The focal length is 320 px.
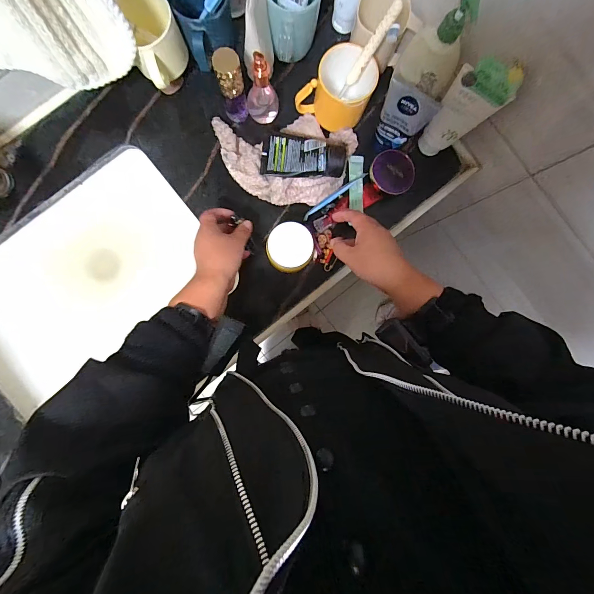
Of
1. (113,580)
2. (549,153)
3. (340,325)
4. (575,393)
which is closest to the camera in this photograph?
(113,580)

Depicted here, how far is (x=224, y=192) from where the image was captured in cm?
53.3

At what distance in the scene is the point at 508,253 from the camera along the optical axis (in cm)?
65.7

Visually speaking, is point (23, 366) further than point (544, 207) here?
Yes

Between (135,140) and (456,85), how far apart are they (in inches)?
19.02

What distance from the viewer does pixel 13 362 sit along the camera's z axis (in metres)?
0.582

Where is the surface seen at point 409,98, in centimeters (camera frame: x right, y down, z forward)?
(15.2, -26.9, 43.4)

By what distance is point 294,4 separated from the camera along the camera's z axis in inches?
17.96

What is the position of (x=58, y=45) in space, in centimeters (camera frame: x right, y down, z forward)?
(-27.8, -29.3, 37.2)

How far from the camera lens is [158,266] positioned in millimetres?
693

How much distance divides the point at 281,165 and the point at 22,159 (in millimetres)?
417

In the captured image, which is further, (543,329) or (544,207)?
(544,207)

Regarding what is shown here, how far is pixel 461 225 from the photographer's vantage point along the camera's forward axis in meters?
0.710

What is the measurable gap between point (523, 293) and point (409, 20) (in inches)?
21.85

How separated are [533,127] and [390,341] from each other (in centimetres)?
35.2

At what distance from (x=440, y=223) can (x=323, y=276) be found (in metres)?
0.392

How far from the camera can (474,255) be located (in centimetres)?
74.8

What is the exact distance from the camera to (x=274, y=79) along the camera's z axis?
0.530 m

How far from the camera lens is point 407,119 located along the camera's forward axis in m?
0.462

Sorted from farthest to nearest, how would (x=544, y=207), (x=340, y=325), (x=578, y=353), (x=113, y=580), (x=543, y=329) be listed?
1. (x=340, y=325)
2. (x=578, y=353)
3. (x=544, y=207)
4. (x=543, y=329)
5. (x=113, y=580)

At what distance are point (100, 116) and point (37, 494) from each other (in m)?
0.547

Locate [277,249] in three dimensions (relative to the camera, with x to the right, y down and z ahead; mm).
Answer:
(-29, -73, 489)
